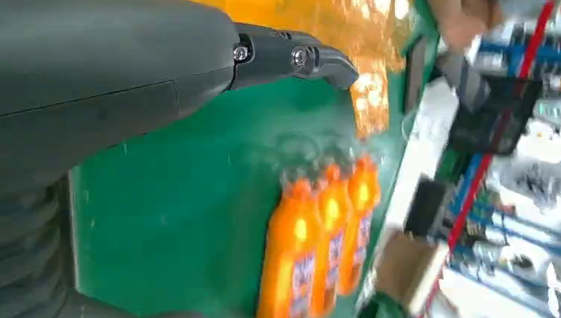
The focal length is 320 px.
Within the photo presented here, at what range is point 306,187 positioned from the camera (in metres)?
0.416

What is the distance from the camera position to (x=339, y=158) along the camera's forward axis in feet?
1.782

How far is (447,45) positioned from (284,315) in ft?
2.283

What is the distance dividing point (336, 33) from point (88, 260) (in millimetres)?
361

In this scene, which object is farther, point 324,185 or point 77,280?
point 324,185

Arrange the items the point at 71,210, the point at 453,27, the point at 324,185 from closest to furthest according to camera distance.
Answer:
the point at 71,210 < the point at 324,185 < the point at 453,27

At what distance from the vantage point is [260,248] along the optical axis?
443 mm

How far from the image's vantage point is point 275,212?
16.73 inches

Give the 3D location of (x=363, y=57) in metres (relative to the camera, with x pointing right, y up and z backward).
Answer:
(0.117, 0.144, -0.453)

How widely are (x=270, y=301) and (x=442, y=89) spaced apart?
71.6 centimetres

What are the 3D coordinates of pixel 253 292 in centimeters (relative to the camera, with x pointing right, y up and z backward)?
(-4.0, -19.2, -46.1)

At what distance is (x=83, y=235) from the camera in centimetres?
24.0

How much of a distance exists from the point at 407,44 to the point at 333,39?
277 millimetres

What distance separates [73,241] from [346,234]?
0.419 metres

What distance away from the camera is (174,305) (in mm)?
341

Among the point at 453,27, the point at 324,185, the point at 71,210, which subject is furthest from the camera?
the point at 453,27

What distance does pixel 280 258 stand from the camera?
0.412 meters

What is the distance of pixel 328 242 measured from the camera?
1.552 feet

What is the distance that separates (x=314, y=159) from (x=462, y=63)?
509 mm

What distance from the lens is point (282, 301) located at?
0.424m

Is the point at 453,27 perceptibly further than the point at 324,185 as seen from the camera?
Yes

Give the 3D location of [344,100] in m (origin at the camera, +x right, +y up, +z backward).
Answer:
(0.098, 0.091, -0.496)
